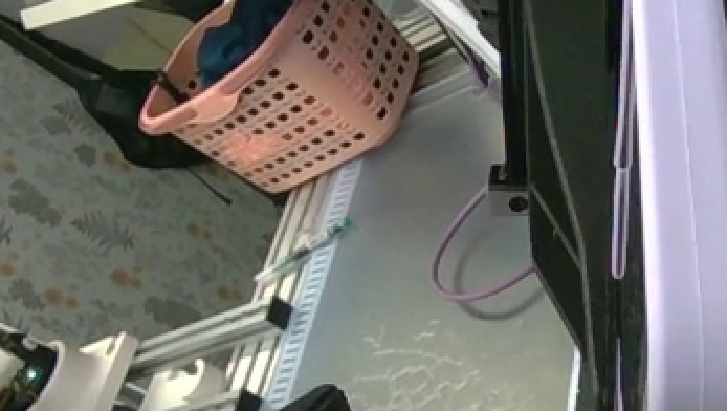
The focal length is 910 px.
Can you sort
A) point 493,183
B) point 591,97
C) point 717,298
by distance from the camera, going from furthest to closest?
1. point 493,183
2. point 591,97
3. point 717,298

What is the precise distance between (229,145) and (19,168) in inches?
53.25

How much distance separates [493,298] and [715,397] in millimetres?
673

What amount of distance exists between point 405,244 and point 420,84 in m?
0.242

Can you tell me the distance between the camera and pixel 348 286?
0.924 meters

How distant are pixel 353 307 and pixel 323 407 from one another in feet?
2.524

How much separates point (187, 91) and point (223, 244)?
1435 millimetres

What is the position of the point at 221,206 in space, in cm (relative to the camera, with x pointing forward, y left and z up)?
(262.1, 37.2, -0.9)

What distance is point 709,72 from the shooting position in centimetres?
10.5

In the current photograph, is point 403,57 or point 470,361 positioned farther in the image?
point 403,57

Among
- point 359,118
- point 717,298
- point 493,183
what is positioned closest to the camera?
point 717,298

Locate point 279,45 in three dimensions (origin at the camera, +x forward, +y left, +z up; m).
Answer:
(0.954, 0.077, 0.157)

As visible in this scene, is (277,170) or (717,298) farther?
(277,170)

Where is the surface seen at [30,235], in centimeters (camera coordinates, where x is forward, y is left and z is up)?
(223.5, 72.8, -7.6)

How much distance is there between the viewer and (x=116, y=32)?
2.561 metres

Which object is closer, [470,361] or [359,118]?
[470,361]

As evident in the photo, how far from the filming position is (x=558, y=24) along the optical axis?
8.86 inches

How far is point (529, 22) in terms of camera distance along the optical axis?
229mm

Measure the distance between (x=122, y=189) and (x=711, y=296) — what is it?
7.975 ft

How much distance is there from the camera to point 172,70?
1175mm

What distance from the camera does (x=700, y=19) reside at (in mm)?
110

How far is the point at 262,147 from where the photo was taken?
3.540 ft

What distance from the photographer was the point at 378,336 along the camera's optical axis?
0.841 meters
